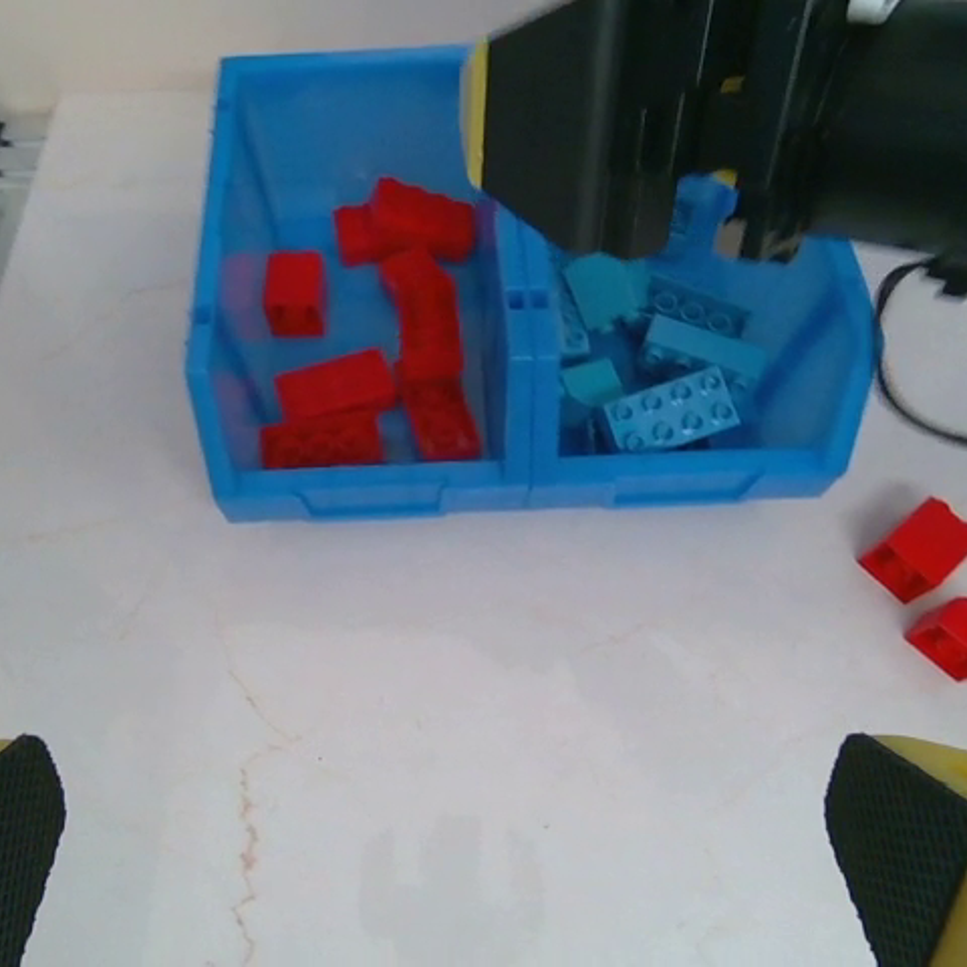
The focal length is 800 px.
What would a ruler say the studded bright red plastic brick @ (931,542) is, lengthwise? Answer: 1.9 inches.
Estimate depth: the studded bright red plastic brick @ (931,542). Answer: 15.1 inches.
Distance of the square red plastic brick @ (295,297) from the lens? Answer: 17.9 inches.
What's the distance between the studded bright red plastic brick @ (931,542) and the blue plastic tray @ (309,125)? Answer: 15.7 inches.
